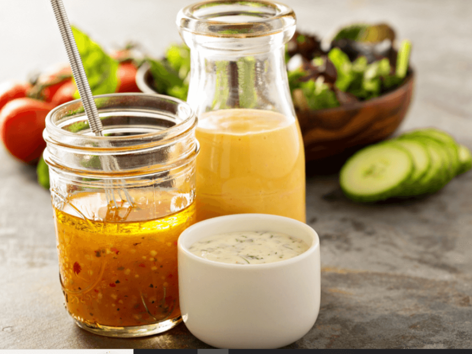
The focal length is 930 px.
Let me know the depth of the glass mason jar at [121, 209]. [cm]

About 43.5 cm from the camera.

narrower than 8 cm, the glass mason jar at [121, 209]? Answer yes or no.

Yes

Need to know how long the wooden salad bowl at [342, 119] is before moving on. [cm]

Around 17.0 cm long.

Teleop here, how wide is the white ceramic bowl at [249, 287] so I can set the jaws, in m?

I'd say 0.064 m.

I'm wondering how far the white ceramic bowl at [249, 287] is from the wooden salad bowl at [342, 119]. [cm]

19.5 cm or so.

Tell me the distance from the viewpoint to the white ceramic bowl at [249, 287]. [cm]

Approximately 42.0 cm.

